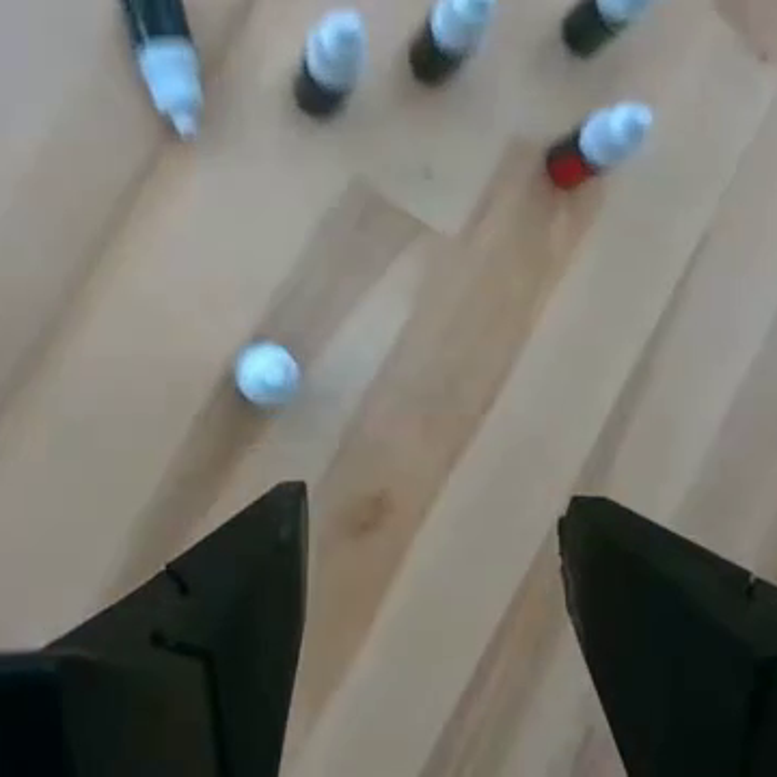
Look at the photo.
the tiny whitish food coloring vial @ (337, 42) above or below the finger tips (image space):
Above.
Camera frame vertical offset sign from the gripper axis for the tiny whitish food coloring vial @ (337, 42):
Up.
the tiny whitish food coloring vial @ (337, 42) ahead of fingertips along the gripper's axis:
121 mm.
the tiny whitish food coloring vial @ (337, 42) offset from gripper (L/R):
22 mm left.
